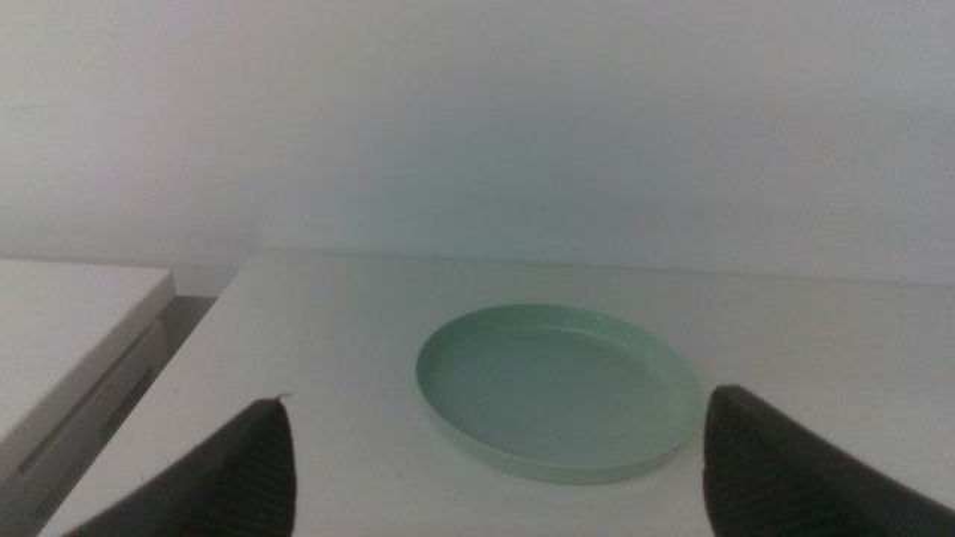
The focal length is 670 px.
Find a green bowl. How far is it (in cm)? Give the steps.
Location: (560, 391)
Endpoints: (423, 394), (702, 394)
Span in pixels = 702 - 423 = 279 px
Real span ≈ 18.9 cm
Distance from the camera = focal length · real span / span in pixels = 670 · 18.9 / 279 = 45.4 cm
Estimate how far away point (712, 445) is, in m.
0.115
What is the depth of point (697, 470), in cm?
40.2
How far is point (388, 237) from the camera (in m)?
0.652
